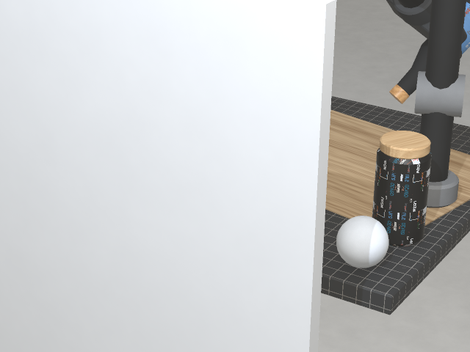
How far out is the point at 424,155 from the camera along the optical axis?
137.9 cm

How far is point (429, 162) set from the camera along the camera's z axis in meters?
1.391

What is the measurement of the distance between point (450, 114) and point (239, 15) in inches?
22.31

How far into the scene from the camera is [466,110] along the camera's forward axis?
3568 millimetres

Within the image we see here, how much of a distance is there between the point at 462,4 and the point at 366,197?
1.039 feet

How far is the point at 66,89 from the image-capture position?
1.162m

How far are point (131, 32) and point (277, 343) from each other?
35.6 cm

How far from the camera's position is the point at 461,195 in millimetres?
1573

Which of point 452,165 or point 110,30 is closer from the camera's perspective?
point 110,30

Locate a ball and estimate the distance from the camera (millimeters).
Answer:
(362, 241), 1339 millimeters

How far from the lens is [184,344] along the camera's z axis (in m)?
1.202

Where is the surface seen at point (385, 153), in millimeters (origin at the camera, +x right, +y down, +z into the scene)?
(194, -29, 1383)

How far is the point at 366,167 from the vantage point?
165.9 cm

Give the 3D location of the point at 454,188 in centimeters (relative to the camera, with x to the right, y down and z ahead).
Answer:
(31.2, 1.8, 153.0)

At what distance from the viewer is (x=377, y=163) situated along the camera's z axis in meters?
1.404

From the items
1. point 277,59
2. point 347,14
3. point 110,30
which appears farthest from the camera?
point 347,14

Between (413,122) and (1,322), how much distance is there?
81.3 centimetres

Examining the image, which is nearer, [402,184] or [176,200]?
[176,200]
